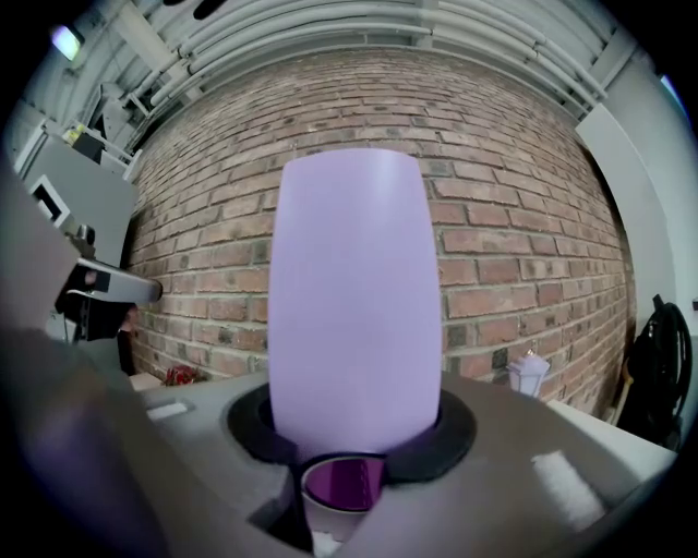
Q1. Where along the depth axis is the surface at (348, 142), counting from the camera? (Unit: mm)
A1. Looking through the camera, the surface at (348, 142) is about 328 millimetres away.

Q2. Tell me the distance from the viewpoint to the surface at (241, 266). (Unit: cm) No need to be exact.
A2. The camera is separated from the surface at (241, 266) by 31 centimetres.

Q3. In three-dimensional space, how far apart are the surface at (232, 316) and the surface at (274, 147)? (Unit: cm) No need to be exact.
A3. A string stretched from the surface at (232, 316) to the surface at (274, 147) would measure 43 centimetres.

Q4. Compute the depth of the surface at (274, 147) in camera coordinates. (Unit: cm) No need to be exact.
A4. The surface at (274, 147) has a depth from the camera of 35 centimetres.

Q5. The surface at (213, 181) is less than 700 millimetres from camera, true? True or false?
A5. true

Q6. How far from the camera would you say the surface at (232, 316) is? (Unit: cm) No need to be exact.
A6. The surface at (232, 316) lies at roughly 30 centimetres from the camera.

